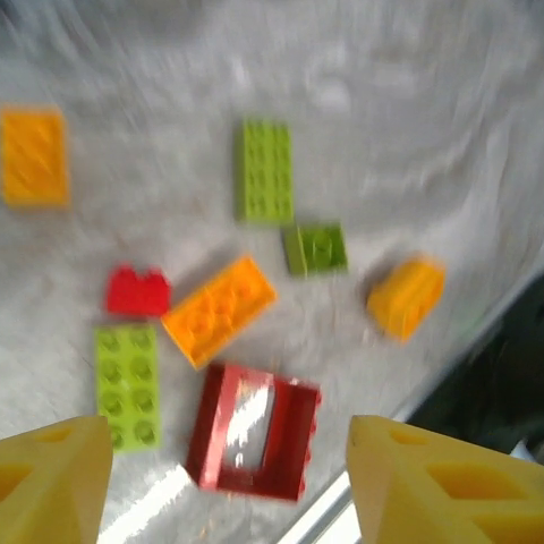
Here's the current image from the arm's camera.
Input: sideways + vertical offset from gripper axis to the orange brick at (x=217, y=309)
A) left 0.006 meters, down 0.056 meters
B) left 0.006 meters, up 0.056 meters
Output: A)
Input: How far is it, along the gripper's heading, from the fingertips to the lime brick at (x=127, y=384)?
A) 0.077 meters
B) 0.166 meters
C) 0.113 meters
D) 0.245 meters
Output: C)
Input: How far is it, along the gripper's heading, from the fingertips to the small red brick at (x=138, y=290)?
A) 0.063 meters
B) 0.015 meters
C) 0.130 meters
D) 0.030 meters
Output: C)
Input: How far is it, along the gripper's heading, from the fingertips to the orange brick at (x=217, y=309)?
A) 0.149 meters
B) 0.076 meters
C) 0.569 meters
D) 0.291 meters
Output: A)
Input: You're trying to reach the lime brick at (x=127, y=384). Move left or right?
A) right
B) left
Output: B)
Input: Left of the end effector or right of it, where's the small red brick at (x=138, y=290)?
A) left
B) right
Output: A)
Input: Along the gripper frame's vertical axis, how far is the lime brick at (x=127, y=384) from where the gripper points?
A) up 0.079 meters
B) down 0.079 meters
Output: B)
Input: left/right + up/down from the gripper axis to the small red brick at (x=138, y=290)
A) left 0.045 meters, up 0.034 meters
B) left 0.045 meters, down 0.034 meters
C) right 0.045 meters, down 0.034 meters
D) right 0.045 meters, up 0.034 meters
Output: B)
